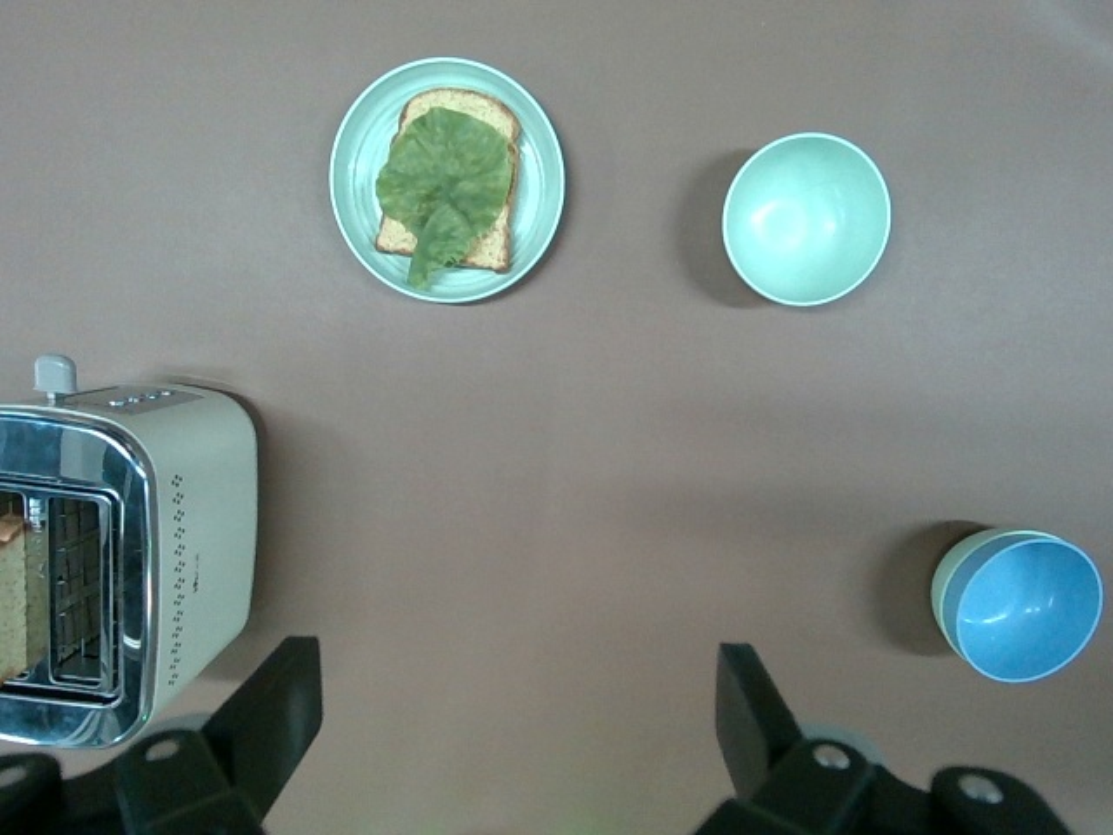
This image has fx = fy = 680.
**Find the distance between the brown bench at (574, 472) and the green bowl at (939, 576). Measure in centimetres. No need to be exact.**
Approximately 35 centimetres.

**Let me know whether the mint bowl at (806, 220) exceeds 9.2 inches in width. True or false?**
False.

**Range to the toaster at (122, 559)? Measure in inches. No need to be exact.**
Approximately 18 inches.

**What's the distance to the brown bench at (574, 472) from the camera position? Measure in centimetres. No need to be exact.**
Approximately 63 centimetres.

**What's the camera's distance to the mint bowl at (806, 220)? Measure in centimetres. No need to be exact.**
Approximately 58 centimetres.

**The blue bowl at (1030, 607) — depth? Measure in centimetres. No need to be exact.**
Approximately 62 centimetres.

